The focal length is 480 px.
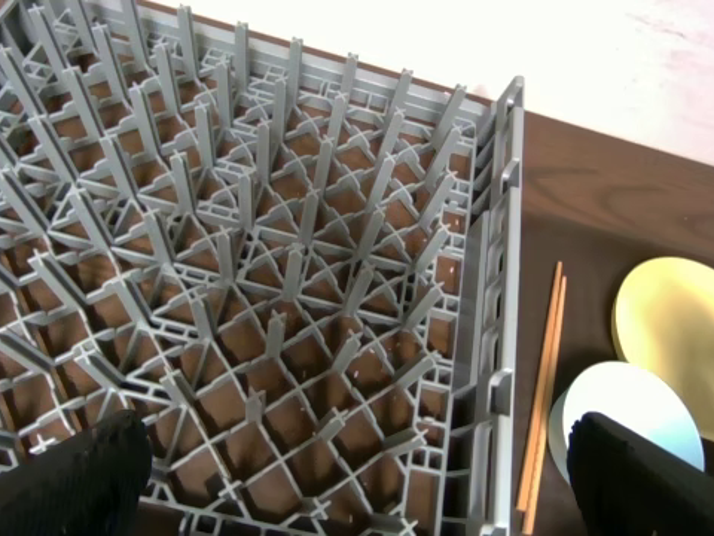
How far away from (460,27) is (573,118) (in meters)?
0.186

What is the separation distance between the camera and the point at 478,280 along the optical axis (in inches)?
16.23

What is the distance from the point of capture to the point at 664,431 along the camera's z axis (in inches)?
15.69

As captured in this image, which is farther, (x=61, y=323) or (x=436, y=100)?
(x=436, y=100)

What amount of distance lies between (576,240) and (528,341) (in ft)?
0.453

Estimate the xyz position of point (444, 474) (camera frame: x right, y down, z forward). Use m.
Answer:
(0.065, 0.155, 0.363)

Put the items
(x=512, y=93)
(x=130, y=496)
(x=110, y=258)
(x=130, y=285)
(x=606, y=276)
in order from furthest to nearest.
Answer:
1. (x=606, y=276)
2. (x=512, y=93)
3. (x=110, y=258)
4. (x=130, y=285)
5. (x=130, y=496)

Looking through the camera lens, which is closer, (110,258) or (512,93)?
(110,258)

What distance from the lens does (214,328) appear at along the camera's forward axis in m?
0.383

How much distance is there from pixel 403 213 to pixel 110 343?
28.0cm

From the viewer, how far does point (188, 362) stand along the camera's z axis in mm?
373

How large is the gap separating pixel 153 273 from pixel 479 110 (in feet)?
1.218

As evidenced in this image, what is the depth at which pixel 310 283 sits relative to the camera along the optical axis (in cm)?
41.9

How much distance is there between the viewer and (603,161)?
578mm

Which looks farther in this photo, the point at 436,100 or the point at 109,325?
the point at 436,100

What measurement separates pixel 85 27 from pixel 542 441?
0.579 m

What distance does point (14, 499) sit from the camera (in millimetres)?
64

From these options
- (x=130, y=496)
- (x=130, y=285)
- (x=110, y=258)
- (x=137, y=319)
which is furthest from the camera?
(x=110, y=258)

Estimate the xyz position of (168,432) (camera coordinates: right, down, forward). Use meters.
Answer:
(-0.137, 0.120, 0.350)

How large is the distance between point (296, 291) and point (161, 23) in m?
0.329

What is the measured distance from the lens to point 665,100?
545 mm

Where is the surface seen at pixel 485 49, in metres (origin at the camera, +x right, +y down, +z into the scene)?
(0.141, -0.240, 0.532)

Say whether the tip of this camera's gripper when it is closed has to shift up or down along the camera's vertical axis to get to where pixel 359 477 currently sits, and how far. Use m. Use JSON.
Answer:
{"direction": "down", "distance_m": 0.121}

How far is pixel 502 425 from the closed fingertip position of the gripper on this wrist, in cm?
24.2

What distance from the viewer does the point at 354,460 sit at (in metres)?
0.364

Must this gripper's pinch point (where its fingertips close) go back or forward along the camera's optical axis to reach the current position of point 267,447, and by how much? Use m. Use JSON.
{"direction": "forward", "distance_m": 0.261}

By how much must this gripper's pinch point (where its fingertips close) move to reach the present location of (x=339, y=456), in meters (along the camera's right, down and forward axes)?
(-0.011, 0.108, 0.268)
